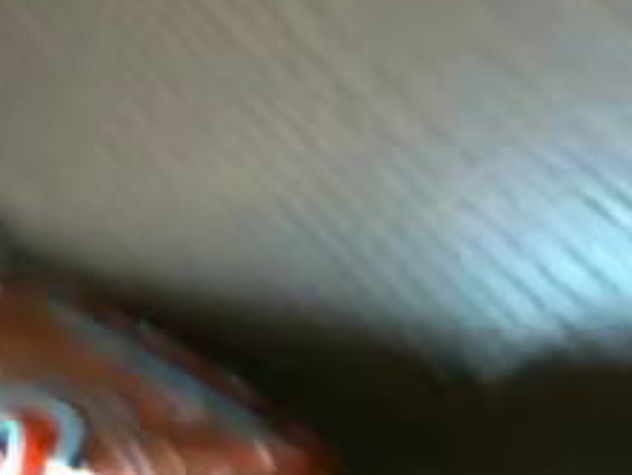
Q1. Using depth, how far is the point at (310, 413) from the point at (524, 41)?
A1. That's roughly 0.057 m.

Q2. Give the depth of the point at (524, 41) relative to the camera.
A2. Depth: 0.097 m.

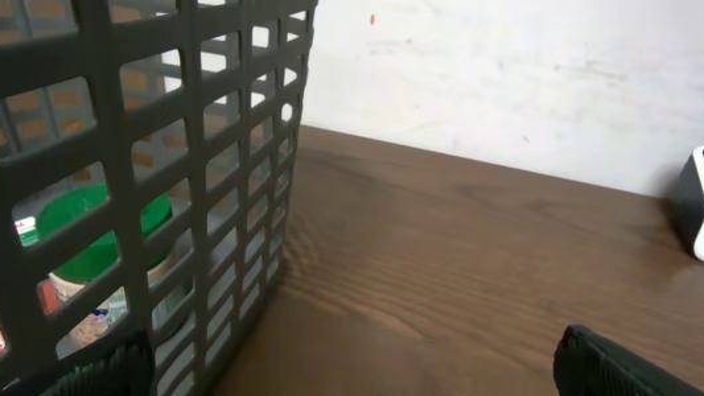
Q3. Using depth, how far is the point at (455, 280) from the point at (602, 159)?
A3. That's roughly 0.327 m.

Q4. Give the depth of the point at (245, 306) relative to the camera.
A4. Depth: 0.292 m.

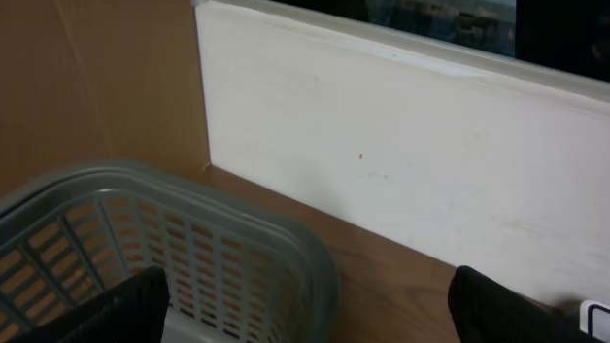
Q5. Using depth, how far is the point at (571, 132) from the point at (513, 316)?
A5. That's roughly 0.470 m.

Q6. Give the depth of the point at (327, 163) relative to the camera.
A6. Depth: 0.615 m.

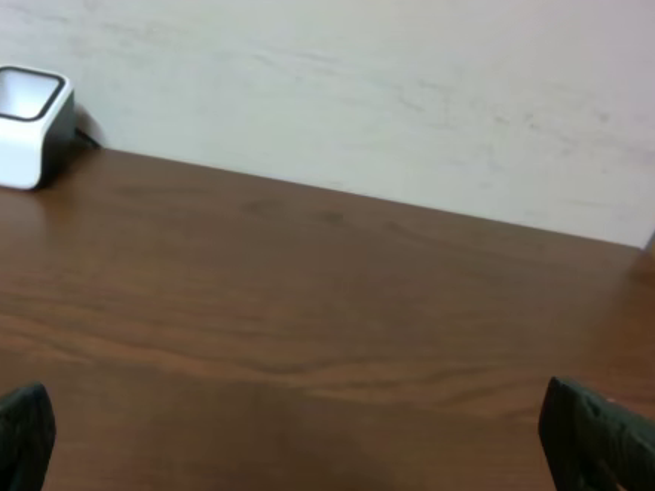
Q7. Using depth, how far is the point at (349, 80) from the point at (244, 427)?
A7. That's roughly 0.410 m.

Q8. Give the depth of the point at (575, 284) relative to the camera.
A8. Depth: 0.533 m.

